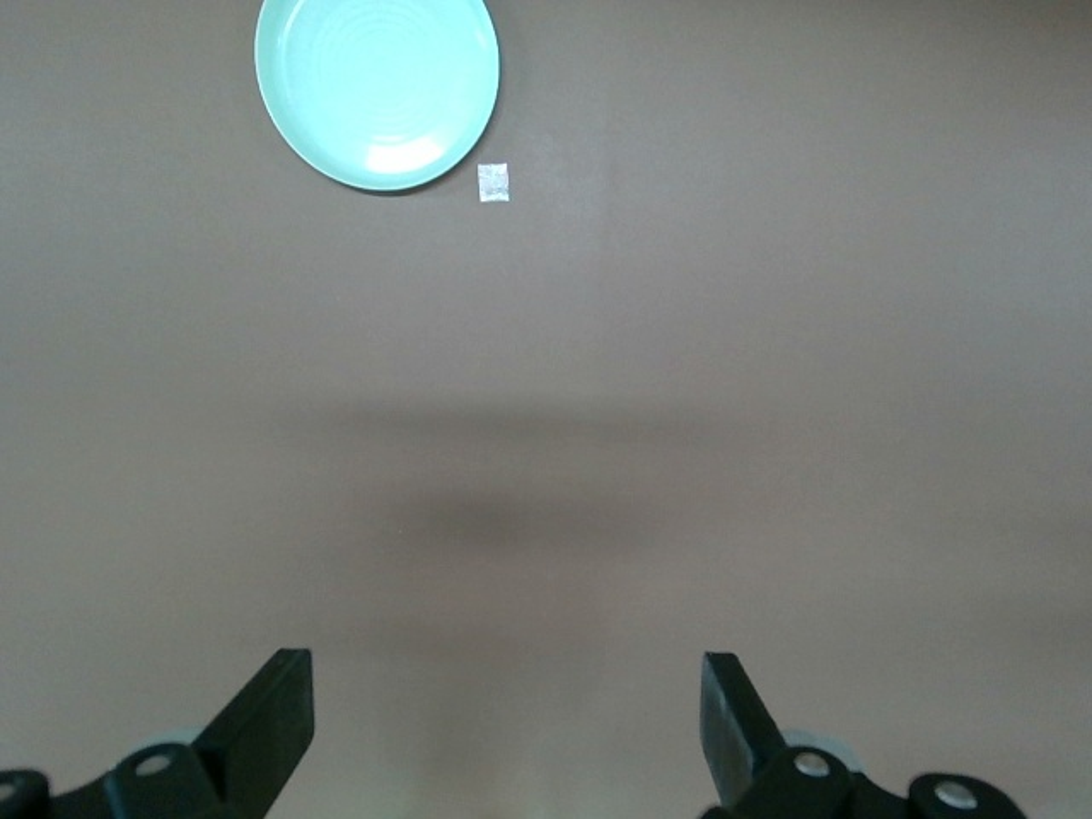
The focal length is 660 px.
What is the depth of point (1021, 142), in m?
0.545
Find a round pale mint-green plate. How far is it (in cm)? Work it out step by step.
Position in the image: (377, 86)
Endpoints: (263, 95), (495, 95)
Size in the image = 495 - 263 = 232 px
Actual size ≈ 17.9 cm
Distance = focal length · actual size / size in the image = 660 · 17.9 / 232 = 50.9 cm
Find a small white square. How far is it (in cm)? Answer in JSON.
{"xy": [490, 174], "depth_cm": 53.5}
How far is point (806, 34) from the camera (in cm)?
52.1
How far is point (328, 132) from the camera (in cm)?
52.3
